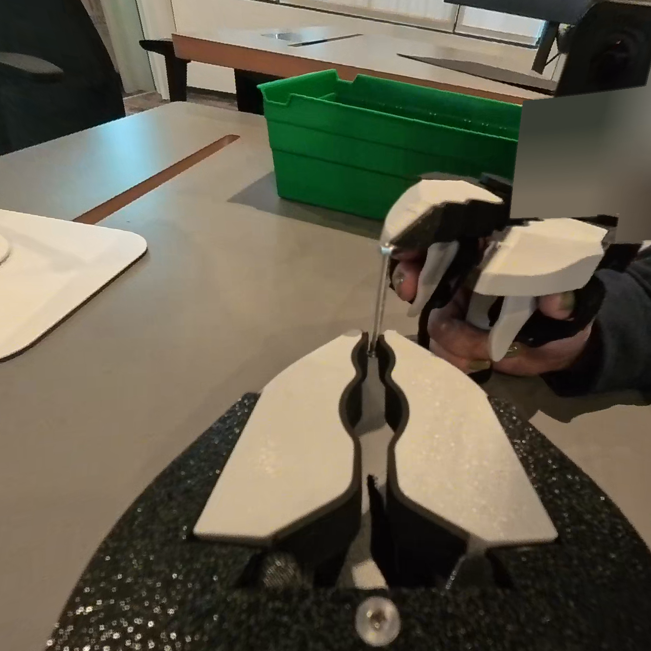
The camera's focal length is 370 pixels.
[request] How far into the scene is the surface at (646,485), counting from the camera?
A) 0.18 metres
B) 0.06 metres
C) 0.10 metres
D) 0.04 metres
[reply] A) 0.18 metres
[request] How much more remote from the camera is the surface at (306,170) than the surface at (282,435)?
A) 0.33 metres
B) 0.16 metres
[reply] A) 0.33 metres
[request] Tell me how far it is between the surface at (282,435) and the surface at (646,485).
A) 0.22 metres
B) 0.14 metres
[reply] A) 0.22 metres
